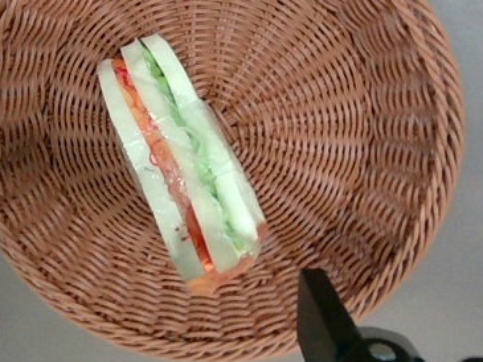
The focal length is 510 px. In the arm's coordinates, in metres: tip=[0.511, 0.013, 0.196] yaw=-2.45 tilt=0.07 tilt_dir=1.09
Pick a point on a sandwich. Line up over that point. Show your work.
Sandwich: at (192, 180)
Spot straight below the gripper: (175, 178)
Error right in the image ≈ 0.008 m
Error up in the image ≈ 0.000 m
Image right, in the arm's axes = (cos(yaw), sin(yaw)) = (cos(-2.45), sin(-2.45)) = (-0.770, -0.638)
Image up, in the arm's axes = (-sin(yaw), cos(yaw)) = (0.638, -0.770)
Move = error right * image right + error up * image up = 0.008 * (-0.770, -0.638) + 0.000 * (0.638, -0.770) = (-0.006, -0.005) m
New position = tip + move = (0.511, 0.013) + (-0.006, -0.005) = (0.505, 0.008) m
Length of the move = sqrt((-0.006)^2 + (-0.005)^2) = 0.008 m
Lined up before the move (within 0.02 m)? 0.008 < 0.02, so yes
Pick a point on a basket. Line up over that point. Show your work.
Basket: at (305, 32)
Spot straight below the gripper: (175, 178)
Error right in the image ≈ 0.075 m
Error up in the image ≈ 0.068 m
Image right, in the arm's axes = (cos(yaw), sin(yaw)) = (cos(-2.45), sin(-2.45)) = (-0.770, -0.638)
Image up, in the arm's axes = (-sin(yaw), cos(yaw)) = (0.638, -0.770)
Move = error right * image right + error up * image up = 0.075 * (-0.770, -0.638) + 0.068 * (0.638, -0.770) = (-0.014, -0.100) m
New position = tip + move = (0.511, 0.013) + (-0.014, -0.100) = (0.497, -0.087) m
Length of the move = sqrt((-0.014)^2 + (-0.100)^2) = 0.101 m
Lined up before the move (within 0.02 m)? 0.101 >= 0.02, so no
